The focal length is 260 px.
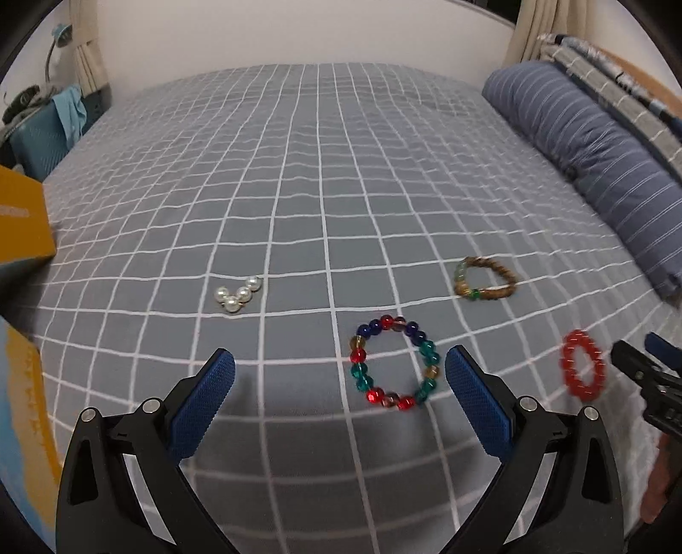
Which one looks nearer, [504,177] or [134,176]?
[134,176]

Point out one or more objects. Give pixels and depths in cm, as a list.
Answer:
- checked bedsheet [299,179]: 29.5 cm

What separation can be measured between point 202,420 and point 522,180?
0.552m

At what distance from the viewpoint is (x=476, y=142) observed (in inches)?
18.00

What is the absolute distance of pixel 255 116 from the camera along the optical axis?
454 millimetres

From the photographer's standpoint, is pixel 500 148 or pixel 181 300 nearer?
pixel 181 300

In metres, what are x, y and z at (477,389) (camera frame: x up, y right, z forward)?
(-0.039, 0.049, 0.079)

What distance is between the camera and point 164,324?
0.529ft

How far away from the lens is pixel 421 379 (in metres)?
0.152

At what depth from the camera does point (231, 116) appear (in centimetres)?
45.8

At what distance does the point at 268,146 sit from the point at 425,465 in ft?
1.378

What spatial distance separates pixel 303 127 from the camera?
41.0 cm

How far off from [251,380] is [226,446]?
0.147 feet

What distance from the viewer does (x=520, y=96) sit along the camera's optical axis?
0.487 metres

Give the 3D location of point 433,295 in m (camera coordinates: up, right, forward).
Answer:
(-0.012, 0.073, 0.196)

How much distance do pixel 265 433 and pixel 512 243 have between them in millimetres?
295

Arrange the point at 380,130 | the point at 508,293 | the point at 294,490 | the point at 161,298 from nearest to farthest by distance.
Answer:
the point at 294,490
the point at 161,298
the point at 508,293
the point at 380,130

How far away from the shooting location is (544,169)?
445mm
